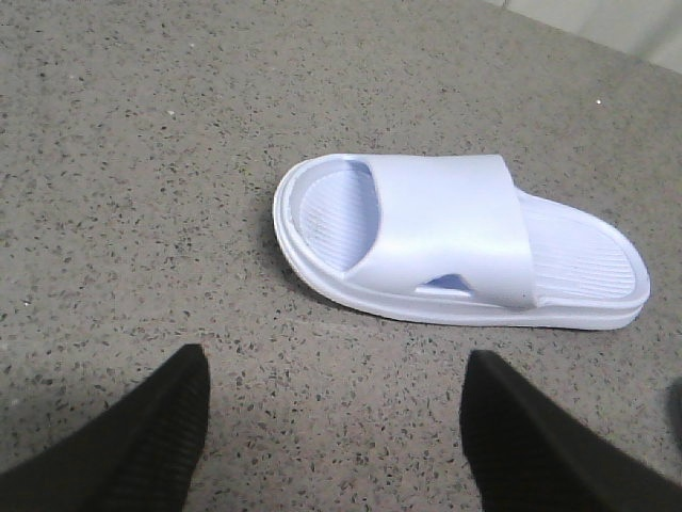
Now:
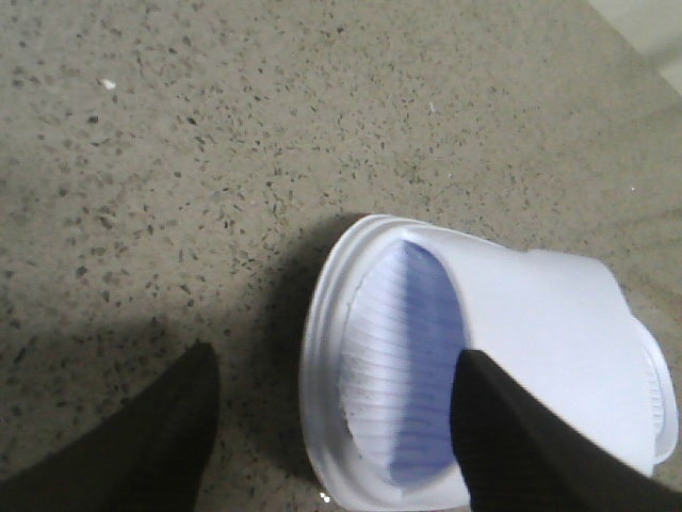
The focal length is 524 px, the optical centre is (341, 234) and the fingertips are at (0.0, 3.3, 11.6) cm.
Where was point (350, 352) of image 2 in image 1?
[306, 211]
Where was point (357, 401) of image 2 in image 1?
[315, 236]
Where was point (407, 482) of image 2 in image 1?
[348, 268]
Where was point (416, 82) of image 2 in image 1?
[372, 93]
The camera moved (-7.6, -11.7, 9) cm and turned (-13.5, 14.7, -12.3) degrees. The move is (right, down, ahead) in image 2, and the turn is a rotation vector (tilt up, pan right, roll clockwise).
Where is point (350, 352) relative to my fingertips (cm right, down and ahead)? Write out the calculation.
In image 1: (306, 211)
Lens distortion: small
Corrected for the turn = (306, 211) rotated by (13.5, -14.7, 12.3) degrees = (182, 56)
Shift in y = 56 - 352 = -296 px
Pixels from centre = 56 - 234 = -178 px
Depth = (focal length × move down - pixels from centre × move ahead) / shift = (524 × (-11.7) - (-178) × 9) / (-296) = (-6130.8 - (-1602)) / (-296) = -4528.8 / (-296) = 15.3 cm
Right of the camera = (x - centre x) × depth / focal length = (350 - 341) × 15.3 / 524 = 0.3 cm
Down from the camera = (y - centre y) × depth / focal length = (352 - 234) × 15.3 / 524 = 3.4 cm
From the fingertips = (right, down, depth) - fingertips = (0.3, 3.4, 15.3) - (0.0, 3.3, 11.6) = (0.3, 0.1, 3.7) cm
Between the fingers? no
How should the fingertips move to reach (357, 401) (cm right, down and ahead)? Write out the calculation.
In image 1: (315, 236)
Lens distortion: small
Corrected for the turn = (315, 236) rotated by (13.5, -14.7, 12.3) degrees = (187, 86)
Shift in y = 86 - 401 = -315 px
Pixels from centre = 86 - 234 = -148 px
Depth = (focal length × move down - pixels from centre × move ahead) / shift = (524 × (-11.7) - (-148) × 9) / (-315) = (-6130.8 - (-1332)) / (-315) = -4798.8 / (-315) = 15.2 cm
Right of the camera = (x - centre x) × depth / focal length = (357 - 341) × 15.2 / 524 = 0.5 cm
Down from the camera = (y - centre y) × depth / focal length = (401 - 234) × 15.2 / 524 = 4.8 cm
From the fingertips = (right, down, depth) - fingertips = (0.5, 4.8, 15.2) - (0.0, 3.3, 11.6) = (0.5, 1.5, 3.6) cm
Between the fingers? no
